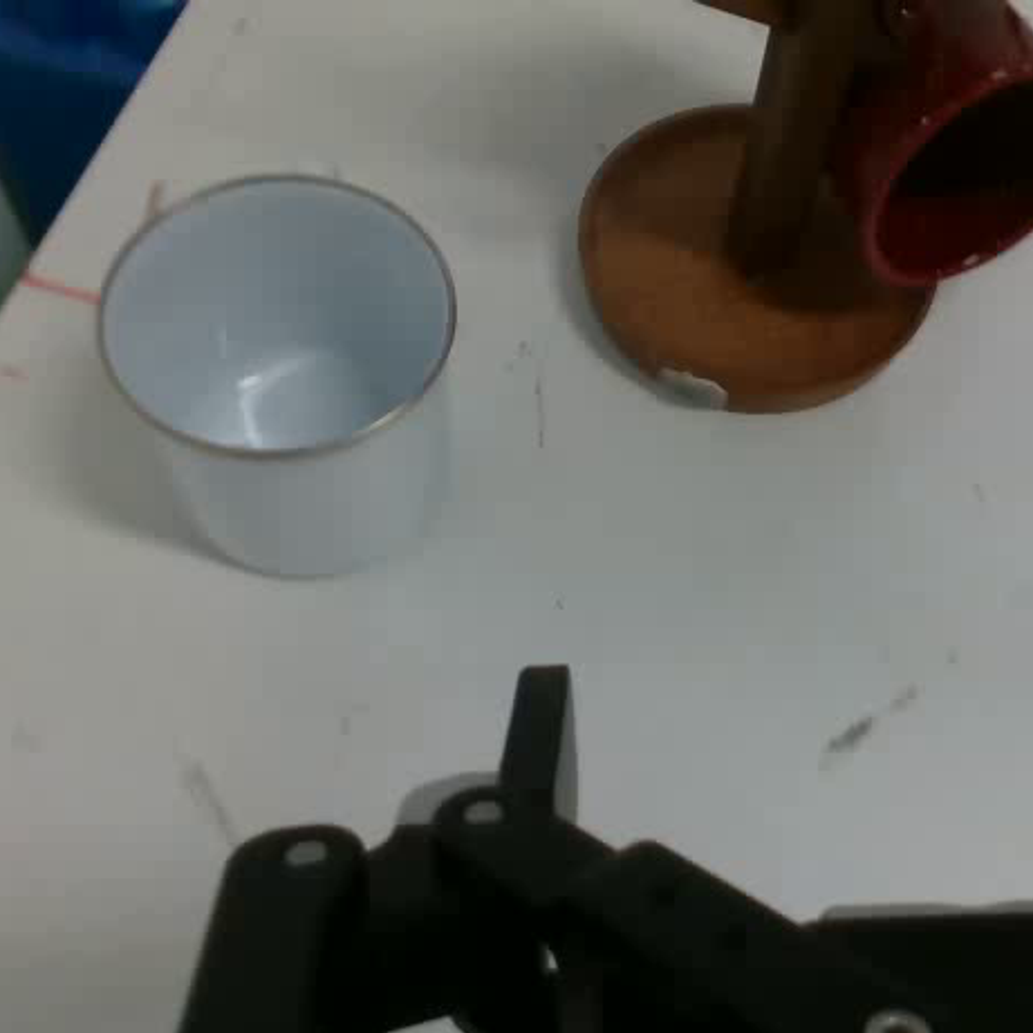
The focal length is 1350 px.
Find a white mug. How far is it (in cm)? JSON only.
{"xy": [283, 370], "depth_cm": 50.6}
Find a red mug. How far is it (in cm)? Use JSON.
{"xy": [975, 146], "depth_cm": 52.1}
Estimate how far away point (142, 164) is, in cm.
57.3
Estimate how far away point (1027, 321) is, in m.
0.588
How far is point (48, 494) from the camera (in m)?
0.496
